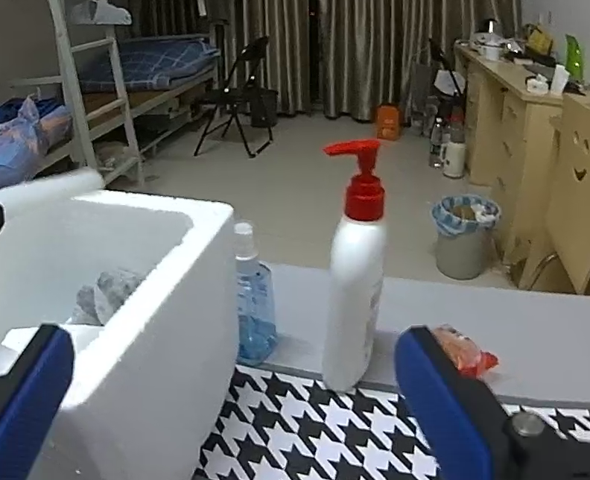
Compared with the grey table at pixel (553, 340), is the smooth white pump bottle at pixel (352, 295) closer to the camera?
yes
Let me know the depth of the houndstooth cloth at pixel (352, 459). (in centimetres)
30.3 centimetres
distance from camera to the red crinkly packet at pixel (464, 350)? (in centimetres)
36.2 centimetres
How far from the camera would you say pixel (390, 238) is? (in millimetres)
2059 millimetres
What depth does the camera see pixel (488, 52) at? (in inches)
90.1 inches
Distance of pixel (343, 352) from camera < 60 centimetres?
yes
